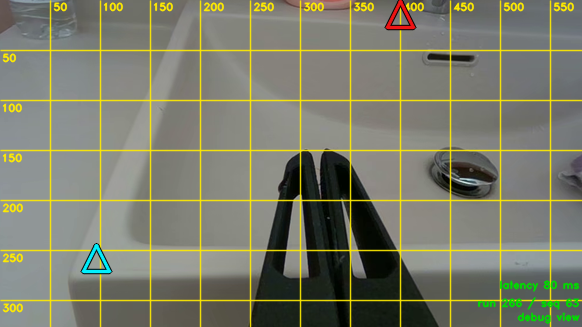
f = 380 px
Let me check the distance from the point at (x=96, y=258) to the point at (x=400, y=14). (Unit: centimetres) Around 43.5 cm
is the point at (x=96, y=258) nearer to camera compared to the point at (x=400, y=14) Yes
